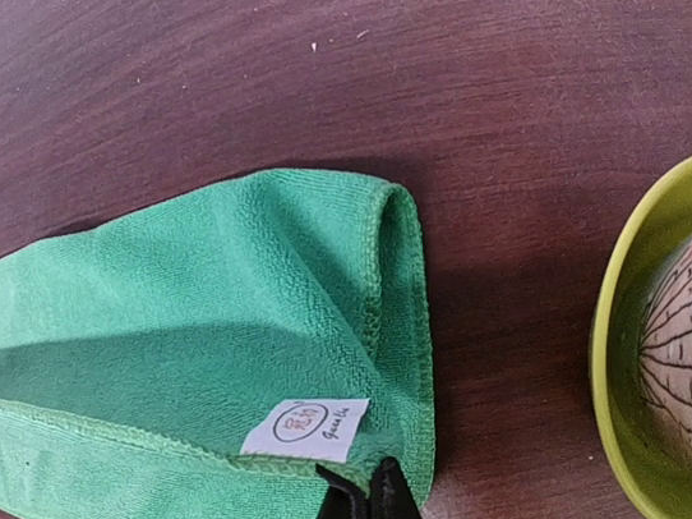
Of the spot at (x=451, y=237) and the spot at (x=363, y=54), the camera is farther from the spot at (x=363, y=54).
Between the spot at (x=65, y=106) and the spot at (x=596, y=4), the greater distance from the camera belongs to the spot at (x=65, y=106).
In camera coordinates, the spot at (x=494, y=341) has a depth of 14 cm.
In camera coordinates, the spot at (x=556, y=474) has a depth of 13 cm.
